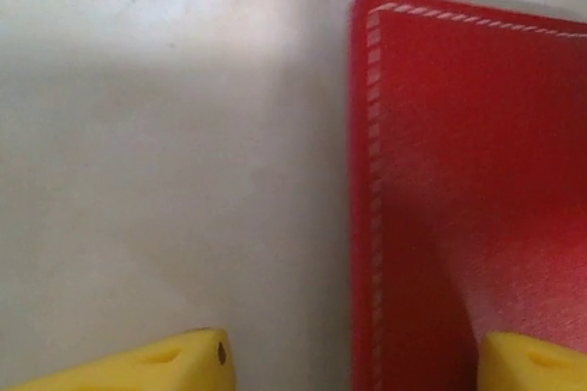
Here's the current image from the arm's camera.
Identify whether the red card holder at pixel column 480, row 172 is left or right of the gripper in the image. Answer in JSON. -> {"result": "right"}
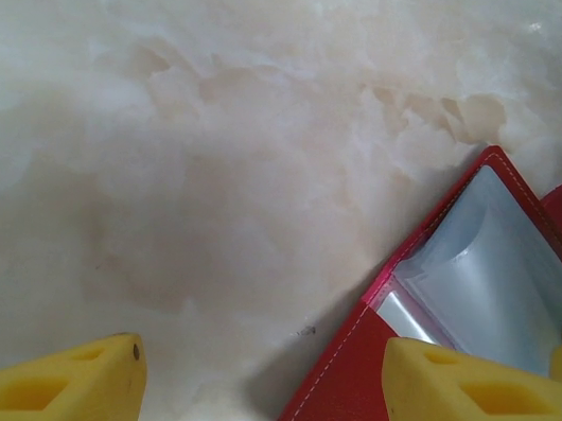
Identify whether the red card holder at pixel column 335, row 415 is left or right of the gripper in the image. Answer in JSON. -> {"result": "right"}
